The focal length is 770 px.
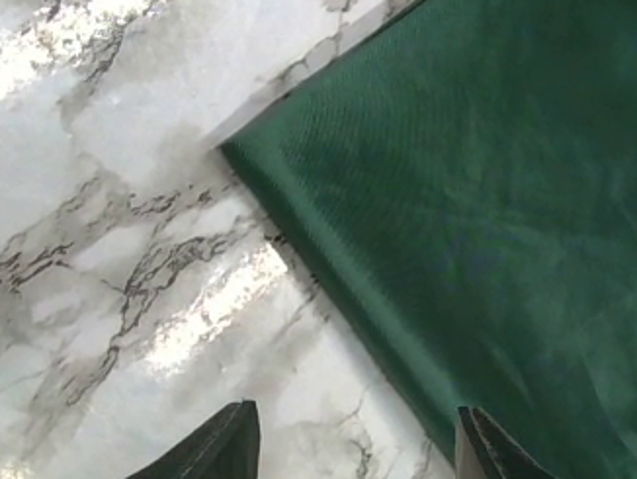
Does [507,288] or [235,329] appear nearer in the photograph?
[235,329]

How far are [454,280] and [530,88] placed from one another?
8.6cm

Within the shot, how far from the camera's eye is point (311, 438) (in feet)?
0.86

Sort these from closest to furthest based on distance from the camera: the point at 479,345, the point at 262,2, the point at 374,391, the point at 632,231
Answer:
the point at 262,2 < the point at 374,391 < the point at 479,345 < the point at 632,231

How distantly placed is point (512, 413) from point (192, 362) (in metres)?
0.14

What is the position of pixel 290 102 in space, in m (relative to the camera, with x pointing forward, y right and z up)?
(0.251, -0.009, 0.043)

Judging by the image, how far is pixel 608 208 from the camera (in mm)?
340

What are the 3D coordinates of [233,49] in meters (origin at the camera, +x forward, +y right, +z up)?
(0.245, -0.025, 0.057)

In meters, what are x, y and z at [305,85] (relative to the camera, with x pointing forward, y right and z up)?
(0.256, -0.004, 0.049)

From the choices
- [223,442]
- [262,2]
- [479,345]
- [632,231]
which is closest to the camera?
[223,442]

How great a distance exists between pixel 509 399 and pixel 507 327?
3.0 cm

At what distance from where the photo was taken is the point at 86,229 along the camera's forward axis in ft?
0.73

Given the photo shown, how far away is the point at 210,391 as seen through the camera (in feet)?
0.79

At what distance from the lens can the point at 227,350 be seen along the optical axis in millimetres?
245

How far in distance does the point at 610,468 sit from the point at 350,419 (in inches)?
5.97

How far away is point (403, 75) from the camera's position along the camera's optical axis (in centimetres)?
27.5

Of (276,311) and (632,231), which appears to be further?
(632,231)

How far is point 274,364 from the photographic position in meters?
0.25

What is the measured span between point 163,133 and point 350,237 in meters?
0.07

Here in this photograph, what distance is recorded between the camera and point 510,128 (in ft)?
1.00

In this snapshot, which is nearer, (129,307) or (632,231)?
(129,307)

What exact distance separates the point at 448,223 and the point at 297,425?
0.09 meters

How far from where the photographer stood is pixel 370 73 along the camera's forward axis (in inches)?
10.53
